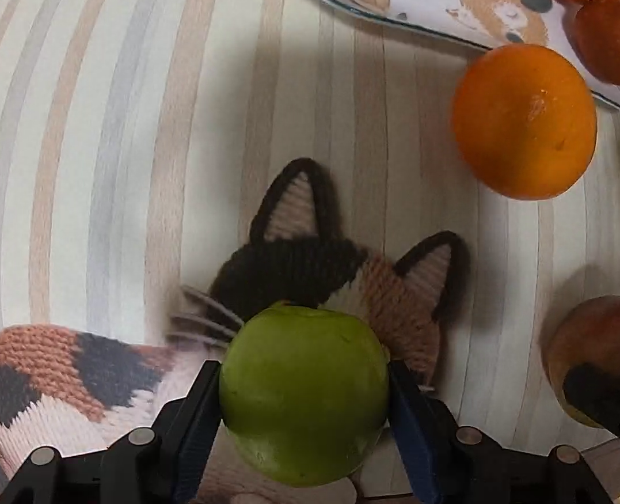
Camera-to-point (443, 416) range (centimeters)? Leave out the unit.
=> 8.2
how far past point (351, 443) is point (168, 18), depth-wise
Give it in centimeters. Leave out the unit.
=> 4.6
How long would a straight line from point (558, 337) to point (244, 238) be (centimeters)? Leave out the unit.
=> 15.3
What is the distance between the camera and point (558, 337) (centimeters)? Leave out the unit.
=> 13.8
